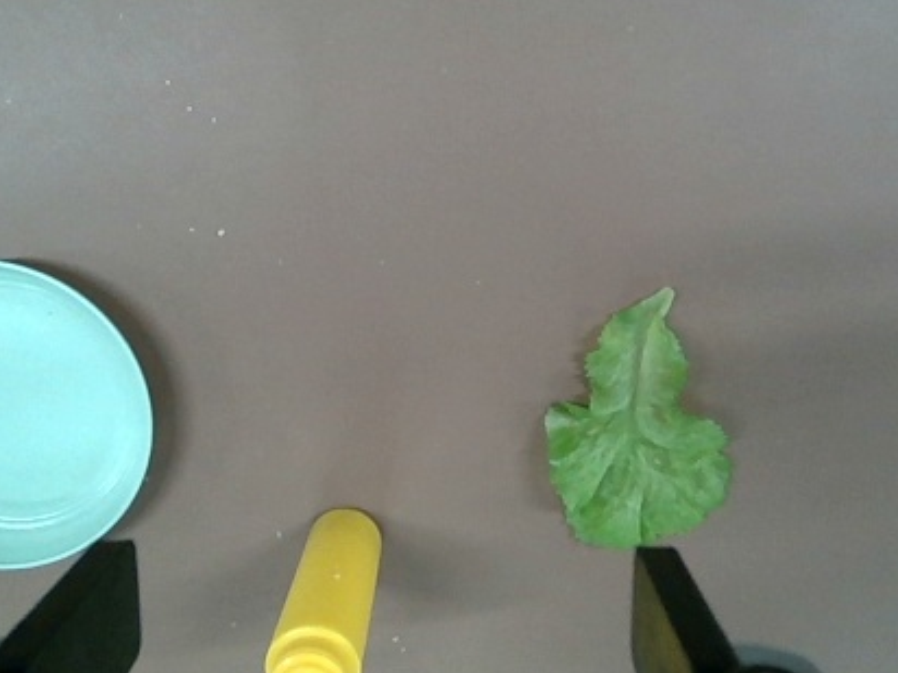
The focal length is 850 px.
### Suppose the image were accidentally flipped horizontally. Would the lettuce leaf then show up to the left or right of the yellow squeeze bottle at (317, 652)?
Left

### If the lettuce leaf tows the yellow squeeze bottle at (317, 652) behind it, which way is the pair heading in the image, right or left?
Right

